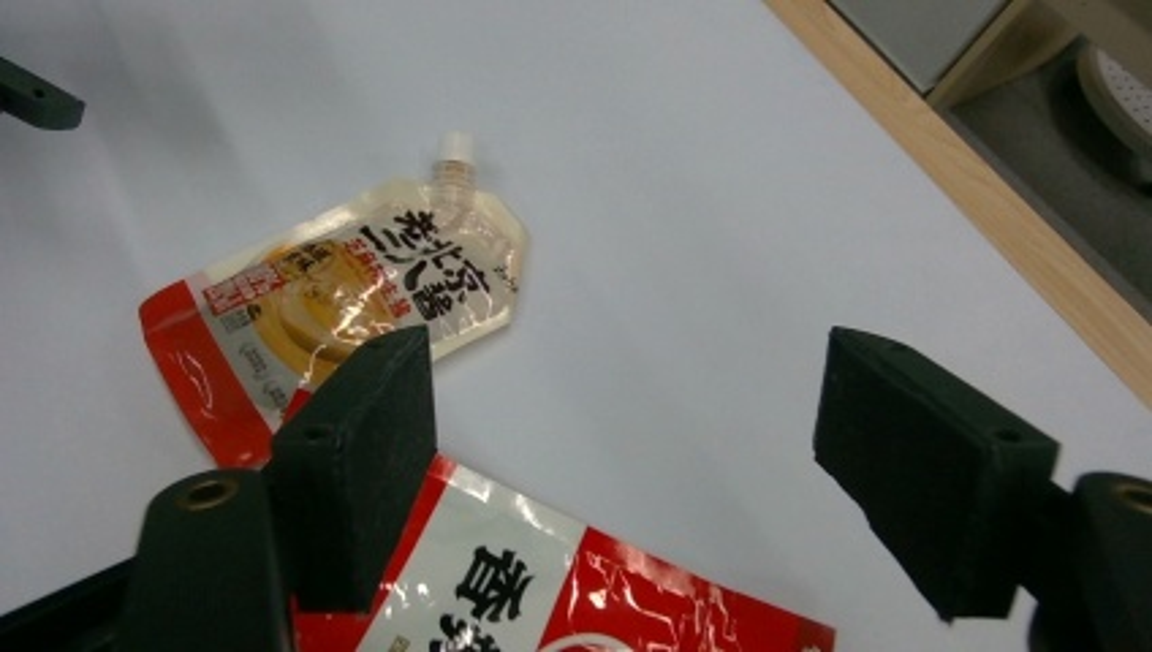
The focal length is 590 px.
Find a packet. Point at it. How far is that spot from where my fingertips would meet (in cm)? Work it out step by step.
Where the fingertips would meet: at (621, 360), depth ≈ 11.2 cm
Packet: at (406, 259), depth ≈ 26.3 cm
Forward = object depth − fingertip depth = 26.3 − 11.2 = 15.1 cm
Right of the fingertips ≈ -8.4 cm
Down from the fingertips ≈ -3.6 cm
Straight-line distance = √(forward² + right² + down²) = √(15.1² + (-8.4)² + (-3.6)²) = 17.7 cm
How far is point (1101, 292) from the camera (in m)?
0.385
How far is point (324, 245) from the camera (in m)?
0.261
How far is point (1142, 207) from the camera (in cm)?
138.5
